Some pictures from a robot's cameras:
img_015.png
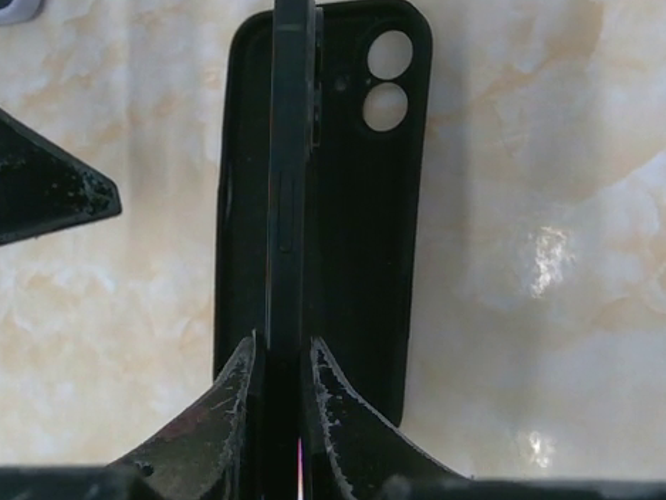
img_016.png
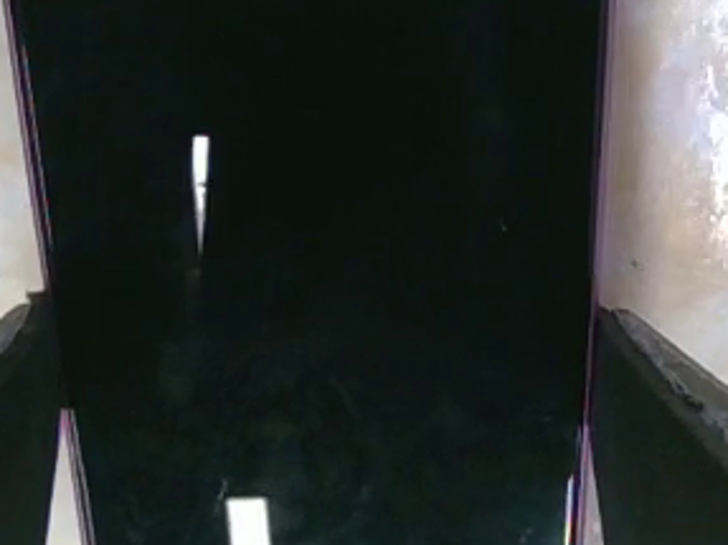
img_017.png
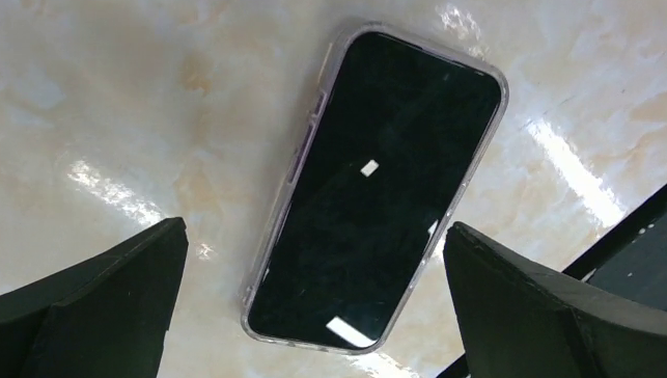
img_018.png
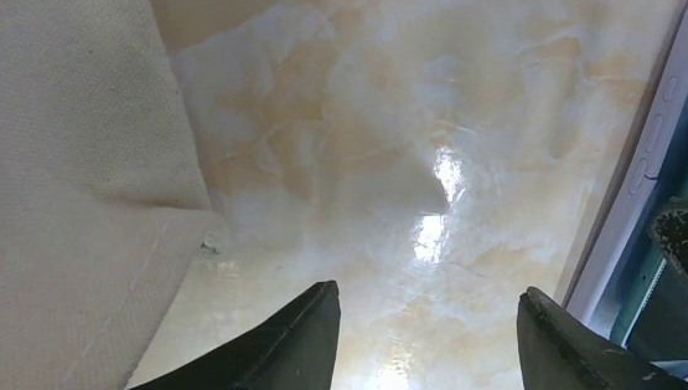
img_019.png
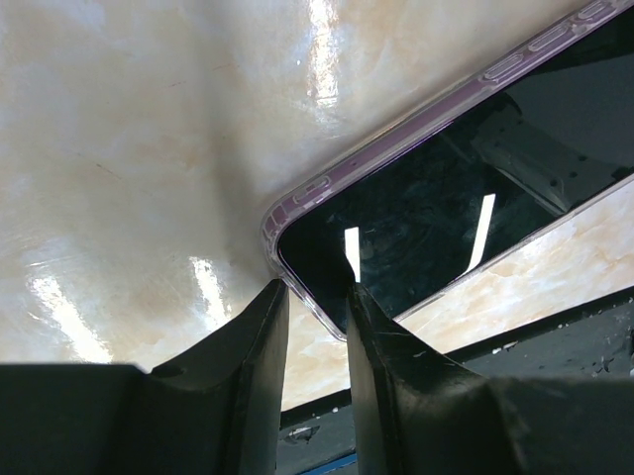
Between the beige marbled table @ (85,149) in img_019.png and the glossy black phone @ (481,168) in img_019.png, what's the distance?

Roughly 11.4 centimeters.

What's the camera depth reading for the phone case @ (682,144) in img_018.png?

15.6 centimeters.

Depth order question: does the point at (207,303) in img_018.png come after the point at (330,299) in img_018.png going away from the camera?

Yes

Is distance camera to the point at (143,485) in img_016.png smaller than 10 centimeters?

No

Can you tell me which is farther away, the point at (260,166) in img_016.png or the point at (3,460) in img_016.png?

The point at (260,166) in img_016.png is the farther one.

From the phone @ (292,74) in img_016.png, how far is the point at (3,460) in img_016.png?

They're about 5.5 centimeters apart.

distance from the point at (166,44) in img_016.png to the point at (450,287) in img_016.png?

I'd say 4.7 centimeters.

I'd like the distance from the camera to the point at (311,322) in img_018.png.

The depth is 11.7 centimeters.

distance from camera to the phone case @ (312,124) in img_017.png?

Somewhere near 17.7 centimeters.

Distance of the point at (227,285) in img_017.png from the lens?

Maybe 20.8 centimeters.

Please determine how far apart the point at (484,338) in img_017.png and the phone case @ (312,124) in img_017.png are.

Approximately 9.9 centimeters.

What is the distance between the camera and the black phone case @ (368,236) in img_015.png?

It's about 21.2 centimeters away.

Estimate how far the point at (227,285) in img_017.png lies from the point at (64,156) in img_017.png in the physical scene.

8.9 centimeters

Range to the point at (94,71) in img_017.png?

Depth: 15.7 centimeters.

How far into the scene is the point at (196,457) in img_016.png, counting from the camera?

It's roughly 15.4 centimeters from the lens.

